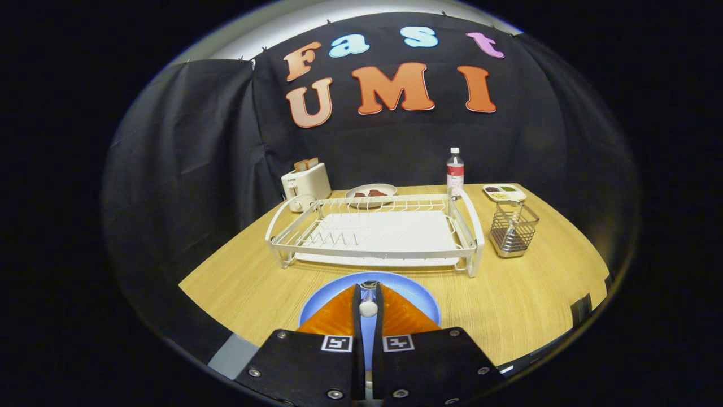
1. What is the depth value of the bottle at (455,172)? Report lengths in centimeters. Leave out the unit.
52.5
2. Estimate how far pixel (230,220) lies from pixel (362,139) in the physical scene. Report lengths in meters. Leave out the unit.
0.802
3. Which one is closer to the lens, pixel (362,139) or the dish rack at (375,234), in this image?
dish rack at (375,234)
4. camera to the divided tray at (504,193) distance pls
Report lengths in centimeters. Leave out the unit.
51.3
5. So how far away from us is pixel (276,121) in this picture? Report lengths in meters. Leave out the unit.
0.789
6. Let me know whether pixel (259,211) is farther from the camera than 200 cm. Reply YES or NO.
NO
